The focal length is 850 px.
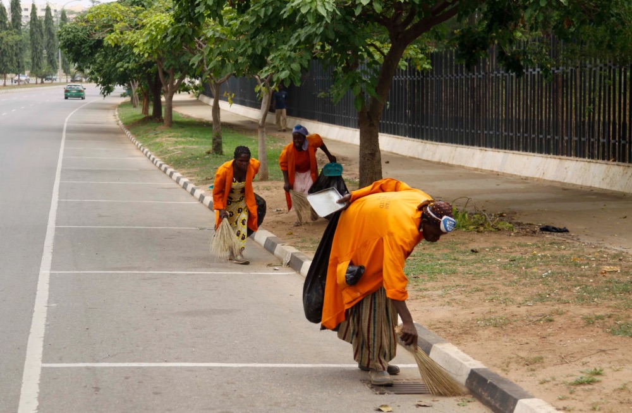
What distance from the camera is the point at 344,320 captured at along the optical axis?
5.69 metres

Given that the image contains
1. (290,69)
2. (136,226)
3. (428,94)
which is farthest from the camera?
(428,94)

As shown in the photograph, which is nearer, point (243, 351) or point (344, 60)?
point (243, 351)

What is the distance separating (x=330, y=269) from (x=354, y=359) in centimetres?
64

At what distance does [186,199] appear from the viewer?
645 inches

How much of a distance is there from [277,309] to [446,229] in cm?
330

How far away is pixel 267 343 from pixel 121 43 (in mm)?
21890

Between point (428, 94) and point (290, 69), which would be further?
point (428, 94)

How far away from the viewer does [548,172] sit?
16.7 meters

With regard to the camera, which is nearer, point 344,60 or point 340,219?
point 340,219

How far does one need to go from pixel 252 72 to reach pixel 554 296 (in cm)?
555

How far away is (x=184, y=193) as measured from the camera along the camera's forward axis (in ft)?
56.7

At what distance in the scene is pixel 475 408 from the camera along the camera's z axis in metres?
5.33

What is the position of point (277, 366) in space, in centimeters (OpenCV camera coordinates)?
(-27, 114, 609)

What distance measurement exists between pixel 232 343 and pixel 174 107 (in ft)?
155

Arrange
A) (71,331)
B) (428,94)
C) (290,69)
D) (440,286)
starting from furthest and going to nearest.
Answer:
(428,94) > (290,69) > (440,286) > (71,331)

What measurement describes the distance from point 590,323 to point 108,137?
1137 inches

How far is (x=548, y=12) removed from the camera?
40.0 feet

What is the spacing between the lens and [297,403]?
17.4ft

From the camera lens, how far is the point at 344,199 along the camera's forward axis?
553 cm

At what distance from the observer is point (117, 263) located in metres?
9.91

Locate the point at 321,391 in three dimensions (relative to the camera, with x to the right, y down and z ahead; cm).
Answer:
(4, 121, 556)

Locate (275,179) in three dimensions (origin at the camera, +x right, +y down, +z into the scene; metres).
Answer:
(-0.86, -0.58, 17.98)
